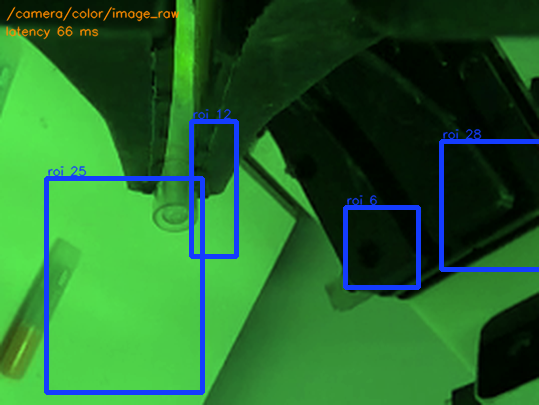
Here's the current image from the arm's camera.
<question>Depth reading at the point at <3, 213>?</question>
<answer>Depth: 56.8 cm.</answer>
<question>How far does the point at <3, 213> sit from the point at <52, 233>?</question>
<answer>It's about 5.6 cm.</answer>
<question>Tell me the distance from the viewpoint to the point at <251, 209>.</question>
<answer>Around 83.6 cm.</answer>
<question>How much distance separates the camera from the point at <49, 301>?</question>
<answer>I'd say 61.6 cm.</answer>
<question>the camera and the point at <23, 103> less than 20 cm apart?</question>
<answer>nope</answer>
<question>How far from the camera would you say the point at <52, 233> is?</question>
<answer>I'd estimate 61.5 cm.</answer>
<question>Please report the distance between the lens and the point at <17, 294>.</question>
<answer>It's roughly 60.0 cm from the lens.</answer>
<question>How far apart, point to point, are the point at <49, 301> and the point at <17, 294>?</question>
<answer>It comes to 2.8 cm.</answer>
